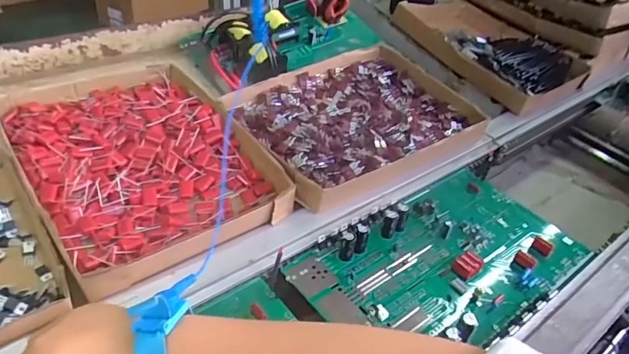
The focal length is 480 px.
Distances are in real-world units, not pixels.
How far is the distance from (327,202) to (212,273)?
0.493 ft

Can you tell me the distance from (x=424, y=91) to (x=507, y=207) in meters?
0.23

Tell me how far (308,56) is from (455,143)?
29.7cm

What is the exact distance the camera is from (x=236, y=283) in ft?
1.50

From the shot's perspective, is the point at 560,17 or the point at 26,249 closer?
the point at 26,249

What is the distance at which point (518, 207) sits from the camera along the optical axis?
607 millimetres

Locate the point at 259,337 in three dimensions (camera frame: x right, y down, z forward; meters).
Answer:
(-0.037, 0.108, 0.323)

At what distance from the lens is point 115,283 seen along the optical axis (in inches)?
16.51

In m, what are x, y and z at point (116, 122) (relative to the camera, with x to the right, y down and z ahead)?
(-0.236, -0.065, 0.572)

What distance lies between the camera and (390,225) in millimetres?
525

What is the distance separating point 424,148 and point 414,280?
19.0 cm

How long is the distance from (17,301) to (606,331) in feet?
1.79

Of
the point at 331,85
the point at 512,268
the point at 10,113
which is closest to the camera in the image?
the point at 512,268

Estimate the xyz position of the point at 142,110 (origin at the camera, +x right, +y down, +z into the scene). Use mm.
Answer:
(-212, -82, 593)

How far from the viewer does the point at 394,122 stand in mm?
677

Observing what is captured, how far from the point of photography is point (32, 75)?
0.68m

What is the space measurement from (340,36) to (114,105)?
0.41m

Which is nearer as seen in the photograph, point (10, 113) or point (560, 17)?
point (10, 113)

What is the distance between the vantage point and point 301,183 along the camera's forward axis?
1.715 ft

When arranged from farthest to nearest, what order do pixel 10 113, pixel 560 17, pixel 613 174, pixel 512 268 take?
pixel 560 17, pixel 613 174, pixel 10 113, pixel 512 268

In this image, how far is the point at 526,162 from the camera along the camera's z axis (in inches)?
34.60

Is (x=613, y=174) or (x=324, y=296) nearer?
(x=324, y=296)

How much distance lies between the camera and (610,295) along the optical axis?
19.12 inches
